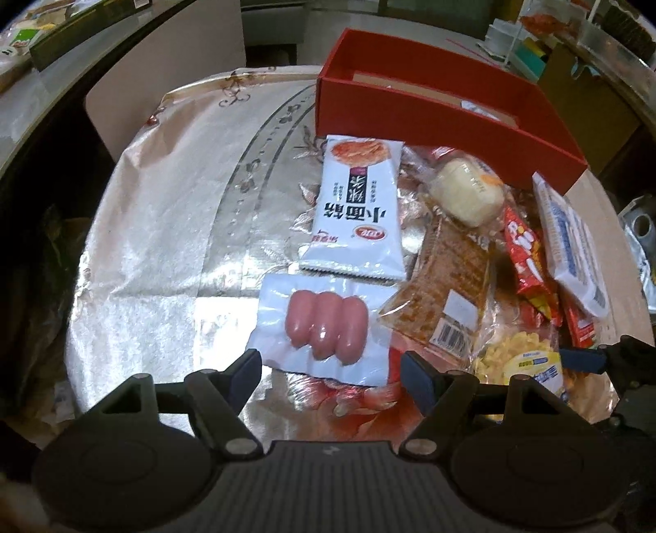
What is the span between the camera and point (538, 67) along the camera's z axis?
2.369 feet

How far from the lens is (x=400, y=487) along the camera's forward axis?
0.04 m

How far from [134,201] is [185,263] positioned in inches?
3.44

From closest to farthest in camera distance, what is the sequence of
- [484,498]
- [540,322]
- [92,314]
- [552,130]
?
[484,498]
[92,314]
[540,322]
[552,130]

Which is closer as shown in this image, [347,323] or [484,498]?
[484,498]

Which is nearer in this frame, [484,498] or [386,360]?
[484,498]

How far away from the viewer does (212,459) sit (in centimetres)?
5.3

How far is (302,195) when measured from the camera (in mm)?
241

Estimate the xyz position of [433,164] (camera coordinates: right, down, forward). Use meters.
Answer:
(0.081, -0.095, 0.218)

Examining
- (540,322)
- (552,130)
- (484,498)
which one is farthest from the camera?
(552,130)

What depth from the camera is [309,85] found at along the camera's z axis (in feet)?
1.05

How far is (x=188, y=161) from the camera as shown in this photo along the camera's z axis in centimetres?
25.2

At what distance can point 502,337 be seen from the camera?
20.7cm

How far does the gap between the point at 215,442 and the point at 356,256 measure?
0.16 metres

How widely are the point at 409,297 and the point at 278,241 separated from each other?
0.10m

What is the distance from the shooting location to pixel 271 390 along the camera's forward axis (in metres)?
0.18

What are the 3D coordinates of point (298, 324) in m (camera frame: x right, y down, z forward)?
(-0.020, 0.025, 0.188)

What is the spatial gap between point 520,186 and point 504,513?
324 millimetres

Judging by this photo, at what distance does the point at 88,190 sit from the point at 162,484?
0.33 meters

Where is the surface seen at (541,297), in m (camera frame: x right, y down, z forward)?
(0.171, 0.010, 0.205)

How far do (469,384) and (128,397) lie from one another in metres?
0.11

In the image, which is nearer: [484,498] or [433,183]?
[484,498]

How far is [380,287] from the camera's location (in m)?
0.20
